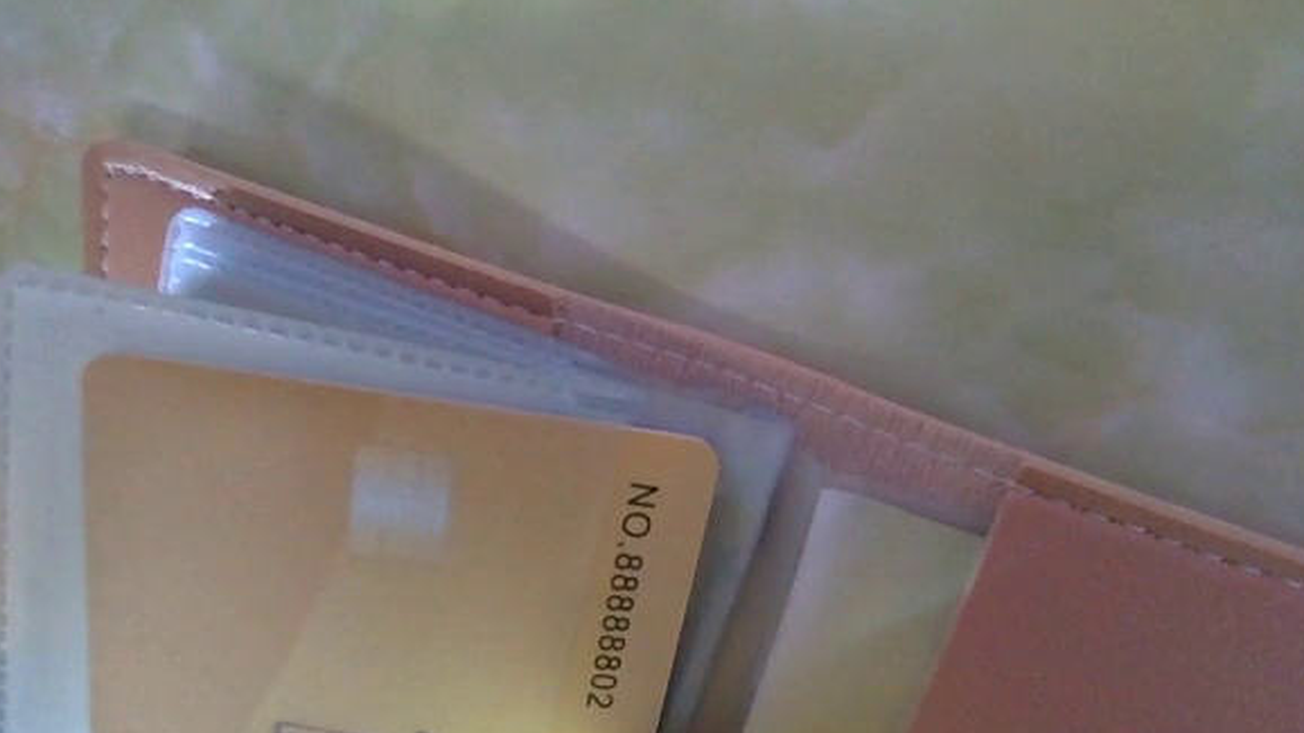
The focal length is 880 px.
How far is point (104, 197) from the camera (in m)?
0.104
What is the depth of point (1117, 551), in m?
0.078
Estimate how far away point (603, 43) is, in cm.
8.2
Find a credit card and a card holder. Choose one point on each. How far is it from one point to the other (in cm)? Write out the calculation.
Credit card: pixel (386, 614), depth: about 8.4 cm
Card holder: pixel (1113, 592), depth: about 7.9 cm
Difference in the image plane: about 6.7 cm
Depth difference = 8.4 - 7.9 = 0.5 cm
Distance = sqrt(difference in the image plane^2 + depth difference^2) = sqrt(6.7^2 + 0.5^2) = 6.7 cm
